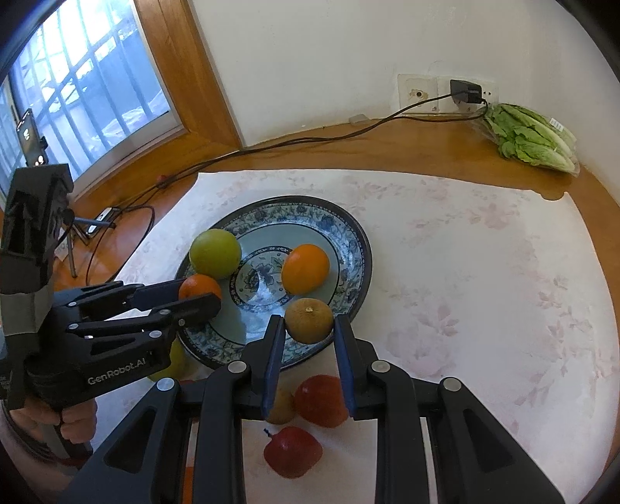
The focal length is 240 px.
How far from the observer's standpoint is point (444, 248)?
0.18 metres

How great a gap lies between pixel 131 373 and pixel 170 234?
24.8cm

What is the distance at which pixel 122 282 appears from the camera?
16.0 cm

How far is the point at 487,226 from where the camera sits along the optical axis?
183 millimetres

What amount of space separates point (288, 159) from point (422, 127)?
0.25 meters

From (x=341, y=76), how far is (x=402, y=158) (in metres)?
0.21

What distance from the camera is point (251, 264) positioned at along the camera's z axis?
0.21m

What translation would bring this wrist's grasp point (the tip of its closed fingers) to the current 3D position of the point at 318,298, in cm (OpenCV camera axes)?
(0.4, -0.9, 4.3)

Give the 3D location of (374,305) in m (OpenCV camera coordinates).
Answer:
(0.046, 0.032, 0.166)

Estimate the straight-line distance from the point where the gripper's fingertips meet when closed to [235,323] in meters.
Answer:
0.07

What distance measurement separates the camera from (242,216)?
0.794ft

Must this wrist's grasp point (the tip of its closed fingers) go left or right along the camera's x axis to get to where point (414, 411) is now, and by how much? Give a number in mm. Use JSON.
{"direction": "right", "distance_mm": 29}

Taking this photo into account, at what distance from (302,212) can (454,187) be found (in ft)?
0.57

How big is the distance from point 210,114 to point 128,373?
1.456 ft

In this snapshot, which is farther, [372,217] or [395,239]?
[372,217]

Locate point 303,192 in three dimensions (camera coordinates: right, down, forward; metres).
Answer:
(-0.008, -0.080, 0.273)

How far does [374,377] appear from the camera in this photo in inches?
2.92

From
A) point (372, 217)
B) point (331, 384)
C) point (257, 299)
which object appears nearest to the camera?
point (331, 384)

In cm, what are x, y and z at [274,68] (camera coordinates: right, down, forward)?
(-6.4, -34.1, 32.2)

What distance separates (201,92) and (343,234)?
0.38 metres

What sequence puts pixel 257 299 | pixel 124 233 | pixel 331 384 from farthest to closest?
1. pixel 124 233
2. pixel 257 299
3. pixel 331 384

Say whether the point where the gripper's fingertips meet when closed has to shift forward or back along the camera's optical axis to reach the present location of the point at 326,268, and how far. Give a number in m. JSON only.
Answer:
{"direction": "forward", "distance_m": 0.040}

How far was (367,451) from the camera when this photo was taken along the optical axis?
0.10 metres

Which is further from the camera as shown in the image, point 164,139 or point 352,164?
point 164,139

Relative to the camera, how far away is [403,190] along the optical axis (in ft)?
0.79

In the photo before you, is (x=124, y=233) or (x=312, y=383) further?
(x=124, y=233)

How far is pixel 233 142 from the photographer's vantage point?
16.32 inches
